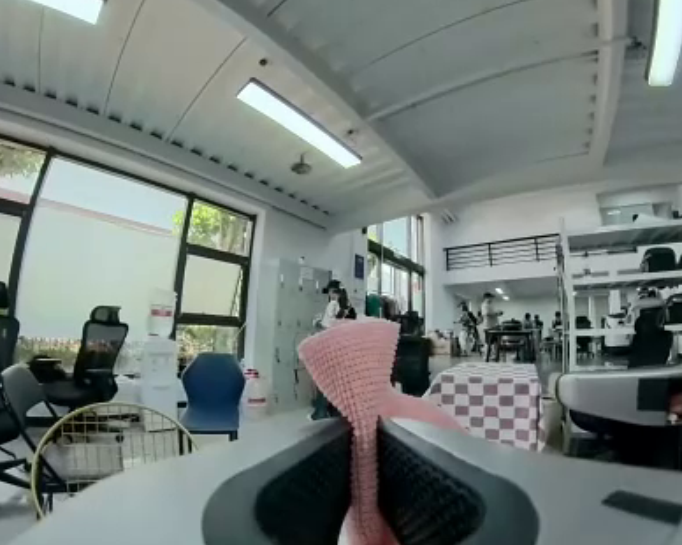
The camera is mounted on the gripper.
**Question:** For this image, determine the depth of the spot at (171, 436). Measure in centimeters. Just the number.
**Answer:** 177.4

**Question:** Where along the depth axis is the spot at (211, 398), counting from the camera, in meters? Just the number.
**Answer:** 1.578

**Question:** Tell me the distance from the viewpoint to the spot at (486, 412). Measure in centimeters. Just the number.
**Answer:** 128.8

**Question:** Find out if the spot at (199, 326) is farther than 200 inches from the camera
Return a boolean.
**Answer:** False

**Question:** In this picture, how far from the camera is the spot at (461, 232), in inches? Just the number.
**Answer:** 197.4

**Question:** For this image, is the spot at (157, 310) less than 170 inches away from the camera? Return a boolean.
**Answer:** True

